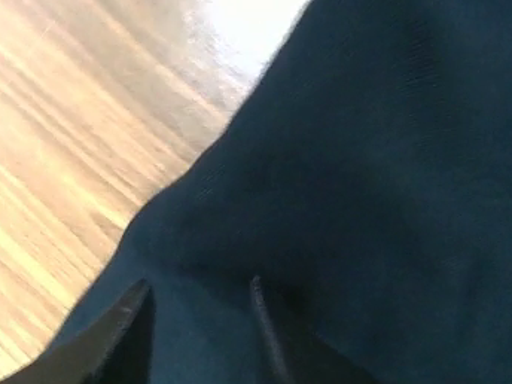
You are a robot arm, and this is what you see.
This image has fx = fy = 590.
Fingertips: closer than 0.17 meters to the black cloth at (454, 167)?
yes
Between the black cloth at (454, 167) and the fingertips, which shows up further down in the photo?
the fingertips
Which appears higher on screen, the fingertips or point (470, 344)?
the fingertips
